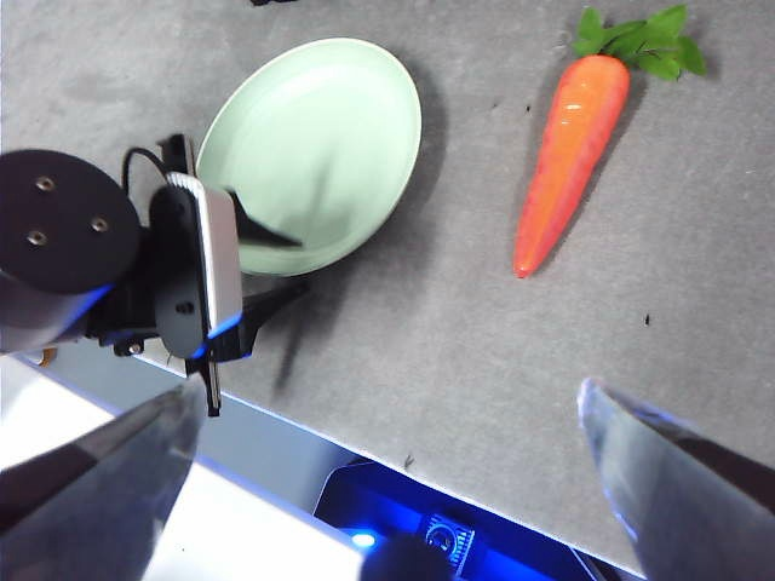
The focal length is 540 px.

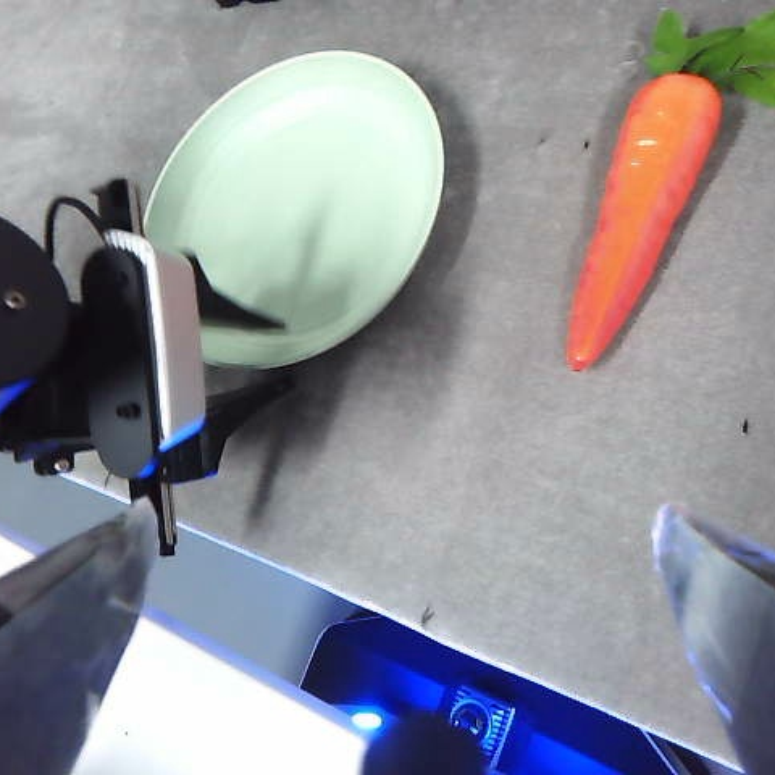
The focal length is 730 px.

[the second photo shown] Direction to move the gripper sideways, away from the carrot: left.
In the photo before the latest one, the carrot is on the right.
